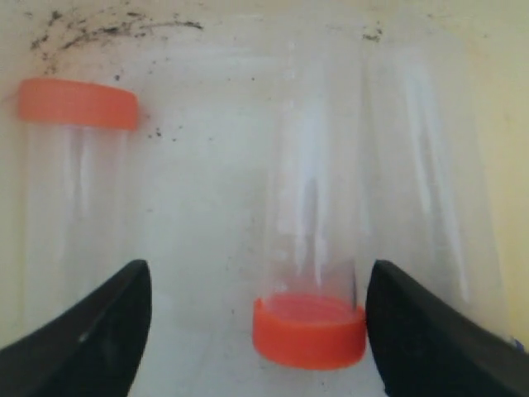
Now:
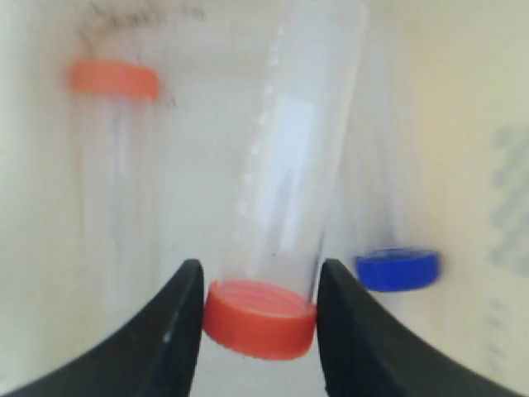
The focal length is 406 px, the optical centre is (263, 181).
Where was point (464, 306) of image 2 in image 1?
out of view
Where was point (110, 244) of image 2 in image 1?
hidden
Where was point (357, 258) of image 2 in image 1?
hidden
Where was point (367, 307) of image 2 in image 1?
on the gripper
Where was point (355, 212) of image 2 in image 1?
hidden
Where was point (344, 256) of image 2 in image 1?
hidden
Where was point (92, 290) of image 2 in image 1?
hidden
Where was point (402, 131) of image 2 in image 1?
[474, 175]
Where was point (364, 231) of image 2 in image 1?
hidden
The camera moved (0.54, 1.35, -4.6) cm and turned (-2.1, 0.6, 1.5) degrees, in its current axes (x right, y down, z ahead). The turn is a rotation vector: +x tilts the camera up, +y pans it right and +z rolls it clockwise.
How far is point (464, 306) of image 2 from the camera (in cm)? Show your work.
Same point in image 1: out of view, so can't triangulate
Depth: about 15.4 cm
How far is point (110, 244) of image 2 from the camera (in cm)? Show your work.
Same point in image 1: hidden, so can't triangulate
Depth: about 18.8 cm
